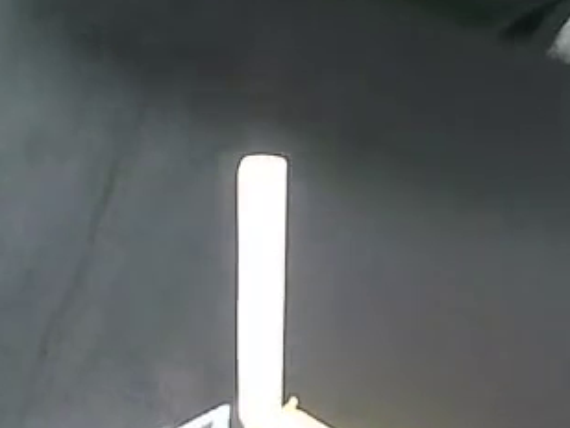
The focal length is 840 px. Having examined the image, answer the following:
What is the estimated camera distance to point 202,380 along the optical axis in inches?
14.16

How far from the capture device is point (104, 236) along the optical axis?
1.242 feet

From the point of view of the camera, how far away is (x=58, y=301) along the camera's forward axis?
0.362m

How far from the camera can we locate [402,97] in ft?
1.458

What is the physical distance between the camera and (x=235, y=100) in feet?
1.385

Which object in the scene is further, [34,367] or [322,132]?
[322,132]

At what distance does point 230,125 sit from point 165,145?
0.034 meters

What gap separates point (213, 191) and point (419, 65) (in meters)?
0.137

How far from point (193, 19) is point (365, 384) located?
203mm

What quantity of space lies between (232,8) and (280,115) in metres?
0.065

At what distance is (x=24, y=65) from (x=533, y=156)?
0.853ft

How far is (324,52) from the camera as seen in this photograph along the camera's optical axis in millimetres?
446

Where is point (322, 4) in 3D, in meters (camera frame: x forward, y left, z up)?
(0.458, -0.020, 0.110)

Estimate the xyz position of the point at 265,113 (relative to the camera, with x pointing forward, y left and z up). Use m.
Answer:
(0.423, 0.010, 0.049)

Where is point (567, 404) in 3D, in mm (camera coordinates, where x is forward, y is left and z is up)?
(392, -134, -90)

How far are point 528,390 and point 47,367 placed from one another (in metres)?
0.219

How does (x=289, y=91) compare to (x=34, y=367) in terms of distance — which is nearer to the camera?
(x=34, y=367)

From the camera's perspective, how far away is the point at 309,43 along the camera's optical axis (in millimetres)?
446

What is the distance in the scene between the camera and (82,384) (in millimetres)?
348

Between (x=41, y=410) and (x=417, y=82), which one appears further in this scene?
(x=417, y=82)

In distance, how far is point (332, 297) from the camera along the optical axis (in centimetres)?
38.8
